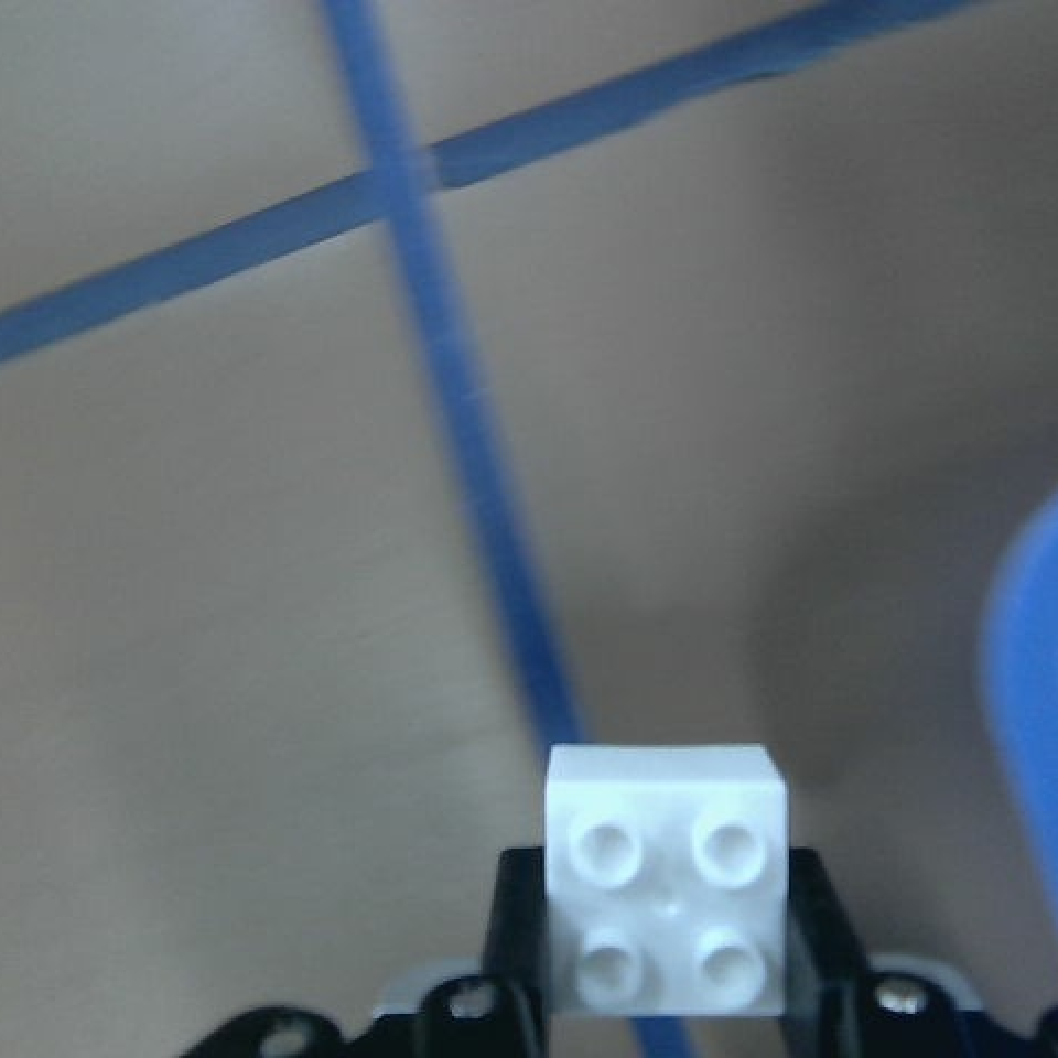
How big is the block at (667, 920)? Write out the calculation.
Physical size: about 3.6 cm
Opposite edges: (667, 748), (667, 1015)
Size in the image = 1015 - 748 = 267 px
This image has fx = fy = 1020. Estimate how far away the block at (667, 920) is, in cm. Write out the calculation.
Distance = focal length * physical size / size in the image = 1020 * 3.6 / 267 = 13.8 cm
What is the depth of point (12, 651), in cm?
22.4
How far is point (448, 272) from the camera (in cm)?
21.0
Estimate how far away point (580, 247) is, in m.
0.21
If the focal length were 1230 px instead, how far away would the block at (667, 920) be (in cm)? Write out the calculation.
Distance = focal length * physical size / size in the image = 1230 * 3.6 / 267 = 16.6 cm
